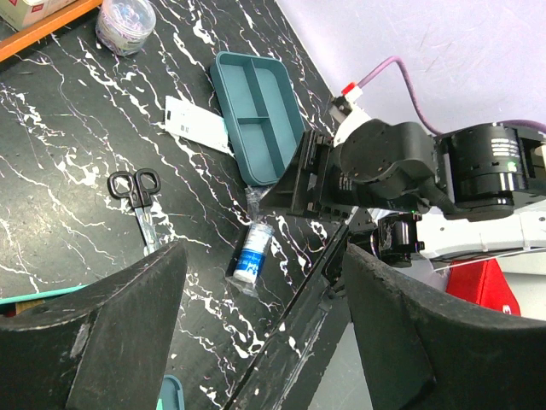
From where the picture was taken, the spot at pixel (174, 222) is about 427 mm away.
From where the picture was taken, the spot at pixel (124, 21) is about 391 mm away.
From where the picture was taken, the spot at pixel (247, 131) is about 542 mm away.
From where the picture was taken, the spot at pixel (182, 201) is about 442 mm away.
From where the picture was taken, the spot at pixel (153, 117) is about 441 mm away.
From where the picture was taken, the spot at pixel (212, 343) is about 424 mm away.
